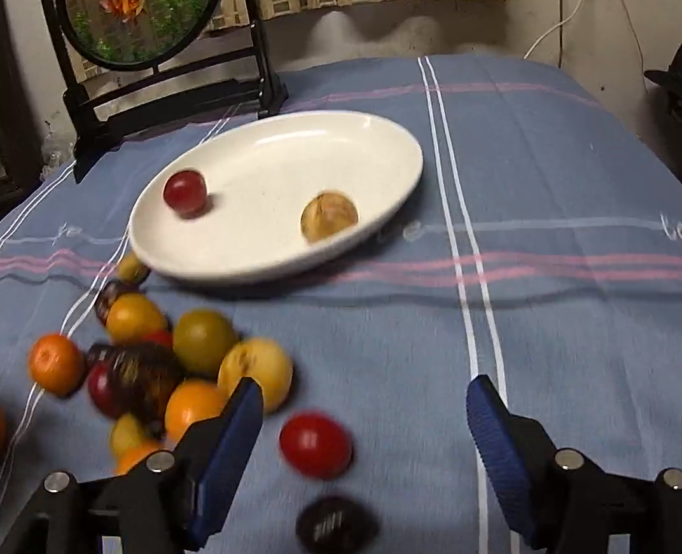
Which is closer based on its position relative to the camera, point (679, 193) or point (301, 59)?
point (679, 193)

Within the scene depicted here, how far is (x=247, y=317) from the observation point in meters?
0.239

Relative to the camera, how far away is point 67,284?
0.297 meters

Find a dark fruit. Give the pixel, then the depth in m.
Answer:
[336, 527], 0.127 m

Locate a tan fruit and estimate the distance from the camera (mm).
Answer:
(329, 215), 252 mm

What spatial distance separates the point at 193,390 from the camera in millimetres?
176

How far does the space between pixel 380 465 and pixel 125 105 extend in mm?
1495

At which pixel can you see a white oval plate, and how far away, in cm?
[373,149], 35.0 cm

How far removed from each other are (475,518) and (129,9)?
67.5 centimetres

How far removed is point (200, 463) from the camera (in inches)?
2.96

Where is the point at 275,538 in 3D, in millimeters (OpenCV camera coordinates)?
(-31, 114, 142)

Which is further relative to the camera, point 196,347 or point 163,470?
point 196,347

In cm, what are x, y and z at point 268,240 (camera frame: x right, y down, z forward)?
(-5.4, -2.8, 29.1)

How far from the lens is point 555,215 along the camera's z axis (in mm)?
247

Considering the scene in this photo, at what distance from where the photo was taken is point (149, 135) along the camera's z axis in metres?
0.559

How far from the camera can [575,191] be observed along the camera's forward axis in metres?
0.263

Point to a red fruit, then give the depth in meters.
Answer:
(186, 191), 0.307 meters

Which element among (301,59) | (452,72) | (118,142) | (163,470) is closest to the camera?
(163,470)

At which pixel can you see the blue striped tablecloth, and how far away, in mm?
(595, 314), 183 mm

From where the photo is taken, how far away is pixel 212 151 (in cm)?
38.9

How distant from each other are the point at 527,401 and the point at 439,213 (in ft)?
0.512
